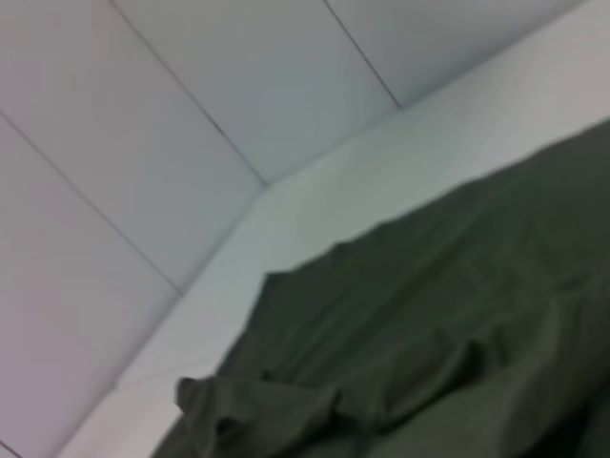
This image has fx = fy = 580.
Tell me the depth offset from the spot at column 533, row 33 to the spot at column 363, row 101. 197 millimetres.
please estimate depth for the spot at column 100, row 264 1061 millimetres.
Could you estimate how far the spot at column 125, row 261 is from the camera? 1094 millimetres.
Relative to the camera, is the spot at column 25, row 26 farther off than the spot at column 595, row 157? Write 1 for yes and 0 for no. 1
The spot at column 538, row 218 and the spot at column 125, row 261: distance? 809 millimetres.
Please tell me the depth of the spot at column 538, row 218 as seen from the camera. 500 millimetres.
